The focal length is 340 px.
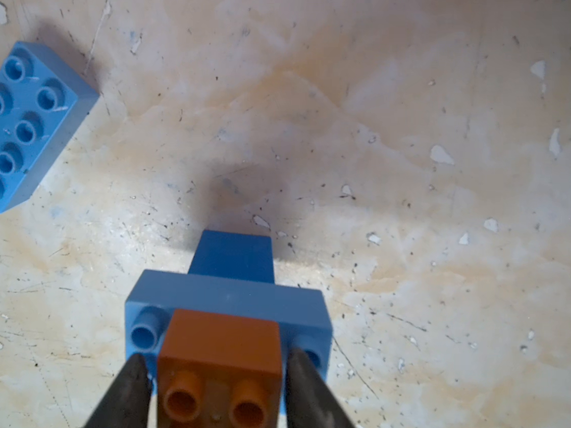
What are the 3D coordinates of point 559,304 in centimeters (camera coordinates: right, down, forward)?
(11.3, 3.4, 17.9)

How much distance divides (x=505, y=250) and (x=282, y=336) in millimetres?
113

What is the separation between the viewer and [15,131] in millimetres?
114

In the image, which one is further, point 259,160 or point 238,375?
point 259,160

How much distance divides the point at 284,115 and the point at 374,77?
0.124ft

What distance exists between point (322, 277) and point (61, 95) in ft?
0.440

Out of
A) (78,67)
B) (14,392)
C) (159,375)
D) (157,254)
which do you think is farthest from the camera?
(14,392)

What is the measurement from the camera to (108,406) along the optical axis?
0.072 meters

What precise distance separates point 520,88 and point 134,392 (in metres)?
0.165

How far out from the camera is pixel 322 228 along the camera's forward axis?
0.161 m

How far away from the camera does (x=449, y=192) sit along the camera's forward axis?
16.0 cm

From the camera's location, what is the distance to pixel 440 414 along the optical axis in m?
0.195

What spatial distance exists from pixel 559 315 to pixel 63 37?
24.3cm

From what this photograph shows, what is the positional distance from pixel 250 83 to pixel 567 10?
0.383ft

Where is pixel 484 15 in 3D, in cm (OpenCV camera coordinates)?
(7.2, -7.0, 13.9)

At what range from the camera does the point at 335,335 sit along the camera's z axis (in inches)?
7.03

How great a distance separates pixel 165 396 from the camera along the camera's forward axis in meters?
0.084

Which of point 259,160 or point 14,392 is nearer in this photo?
point 259,160

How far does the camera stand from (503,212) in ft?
0.540

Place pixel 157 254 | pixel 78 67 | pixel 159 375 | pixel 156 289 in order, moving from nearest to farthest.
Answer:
pixel 159 375 → pixel 156 289 → pixel 78 67 → pixel 157 254

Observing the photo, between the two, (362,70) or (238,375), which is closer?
(238,375)

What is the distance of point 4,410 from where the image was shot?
0.603 feet

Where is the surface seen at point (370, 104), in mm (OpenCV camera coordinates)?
(33, -42, 146)
